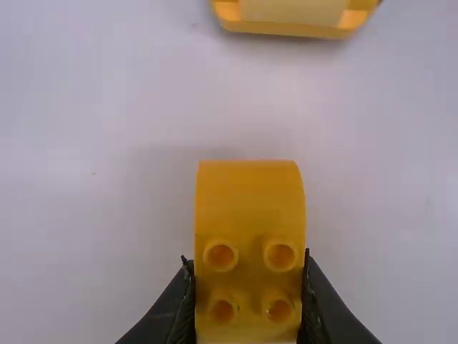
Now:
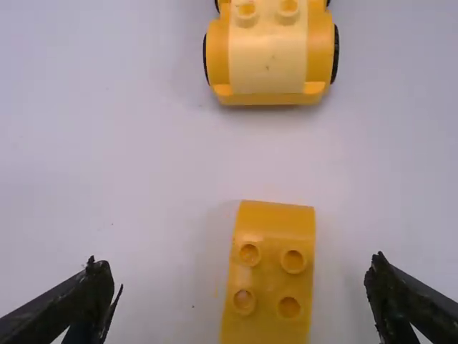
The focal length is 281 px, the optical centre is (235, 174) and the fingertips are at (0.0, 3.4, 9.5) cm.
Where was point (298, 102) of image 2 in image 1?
[325, 35]
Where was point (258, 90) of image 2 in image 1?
[276, 18]
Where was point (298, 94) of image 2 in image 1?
[329, 28]
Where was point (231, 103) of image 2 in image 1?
[235, 30]
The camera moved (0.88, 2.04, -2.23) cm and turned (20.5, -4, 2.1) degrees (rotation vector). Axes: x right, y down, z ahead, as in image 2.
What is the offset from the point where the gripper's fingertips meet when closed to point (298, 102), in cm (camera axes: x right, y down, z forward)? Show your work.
Match in image 1: (325, 35)
Lens distortion: small
Corrected for the turn = (325, 35) rotated by (-20.5, 4, -2.1) degrees = (334, 140)
Shift in y = 140 - 102 = 38 px
Pixels from centre = 140 - 174 = -34 px
Depth = (focal length · move down - pixels from centre · move ahead) / shift = (281 · 2.04 - (-34) · (-2.23)) / 38 = (573.24 - 75.82) / 38 = 497.42 / 38 = 13.1 cm
Right of the camera = (x - centre x) · depth / focal length = (298 - 235) · 13.1 / 281 = 2.9 cm
Down from the camera = (y - centre y) · depth / focal length = (102 - 174) · 13.1 / 281 = -3.4 cm
Offset = (right, down, depth) - fingertips = (2.9, -3.4, 13.1) - (0.0, 3.4, 9.5) = (2.9, -6.8, 3.6) cm
Would the fingertips close on that exact spot? no
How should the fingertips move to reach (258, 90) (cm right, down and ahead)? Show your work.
Match in image 1: (276, 18)
Lens distortion: small
Corrected for the turn = (276, 18) rotated by (-20.5, 4, -2.1) degrees = (287, 129)
Shift in y = 129 - 90 = 39 px
Pixels from centre = 129 - 174 = -45 px
Depth = (focal length · move down - pixels from centre · move ahead) / shift = (281 · 2.04 - (-45) · (-2.23)) / 39 = (573.24 - 100.35) / 39 = 472.89 / 39 = 12.1 cm
Right of the camera = (x - centre x) · depth / focal length = (258 - 235) · 12.1 / 281 = 1.0 cm
Down from the camera = (y - centre y) · depth / focal length = (90 - 174) · 12.1 / 281 = -3.6 cm
Offset = (right, down, depth) - fingertips = (1.0, -3.6, 12.1) - (0.0, 3.4, 9.5) = (1.0, -7.0, 2.6) cm
Would the fingertips close on that exact spot? no
